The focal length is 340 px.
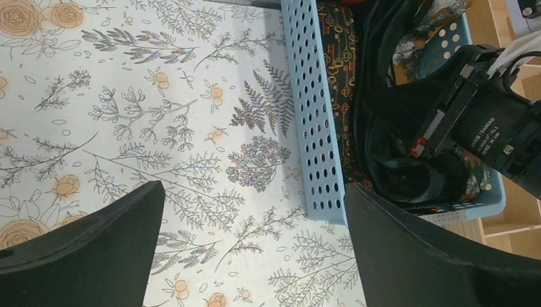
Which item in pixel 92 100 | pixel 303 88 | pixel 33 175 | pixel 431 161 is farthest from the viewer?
pixel 431 161

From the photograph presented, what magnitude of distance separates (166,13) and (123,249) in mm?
314

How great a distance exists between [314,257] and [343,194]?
4.11 inches

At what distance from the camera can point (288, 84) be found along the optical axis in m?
0.394

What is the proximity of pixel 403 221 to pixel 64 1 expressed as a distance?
361 millimetres

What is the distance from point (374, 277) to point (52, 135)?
295 millimetres

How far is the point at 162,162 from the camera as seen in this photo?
0.326 meters

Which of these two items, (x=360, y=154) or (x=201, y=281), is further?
(x=360, y=154)

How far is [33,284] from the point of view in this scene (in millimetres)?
62

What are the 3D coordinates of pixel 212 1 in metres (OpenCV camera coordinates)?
(-0.066, -0.171, 0.378)

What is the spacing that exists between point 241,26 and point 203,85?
8.7 cm

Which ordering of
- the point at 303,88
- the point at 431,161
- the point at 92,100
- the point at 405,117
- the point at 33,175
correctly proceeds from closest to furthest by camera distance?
the point at 33,175
the point at 92,100
the point at 405,117
the point at 303,88
the point at 431,161

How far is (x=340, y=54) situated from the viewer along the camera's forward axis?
1.155 ft

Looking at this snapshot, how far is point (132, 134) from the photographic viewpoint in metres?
0.321

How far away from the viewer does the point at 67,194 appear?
29.1 centimetres

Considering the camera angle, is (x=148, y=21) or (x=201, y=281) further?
(x=148, y=21)

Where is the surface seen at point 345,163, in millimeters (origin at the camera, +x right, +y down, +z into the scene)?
(81, 10, 375)

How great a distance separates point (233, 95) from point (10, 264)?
12.44 inches

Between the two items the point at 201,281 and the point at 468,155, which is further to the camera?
the point at 468,155

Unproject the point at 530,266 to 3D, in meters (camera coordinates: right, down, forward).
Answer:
(0.046, 0.020, 0.063)

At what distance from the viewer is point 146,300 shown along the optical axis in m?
0.301

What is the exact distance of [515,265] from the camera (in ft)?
0.216

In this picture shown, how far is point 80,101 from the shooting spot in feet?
1.009
